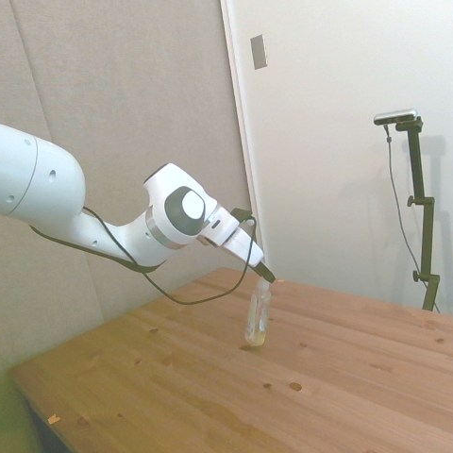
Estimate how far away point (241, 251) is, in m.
0.724
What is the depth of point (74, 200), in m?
0.498
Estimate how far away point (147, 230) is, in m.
0.652
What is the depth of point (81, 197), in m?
0.513
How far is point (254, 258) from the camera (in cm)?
73.5
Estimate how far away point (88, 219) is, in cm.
61.8
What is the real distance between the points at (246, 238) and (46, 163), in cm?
36.4
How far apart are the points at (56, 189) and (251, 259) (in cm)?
36.5
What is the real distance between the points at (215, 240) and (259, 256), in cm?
9.3
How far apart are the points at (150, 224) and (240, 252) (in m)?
0.176
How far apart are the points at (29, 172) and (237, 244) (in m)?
0.367
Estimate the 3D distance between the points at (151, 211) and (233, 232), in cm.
16.0
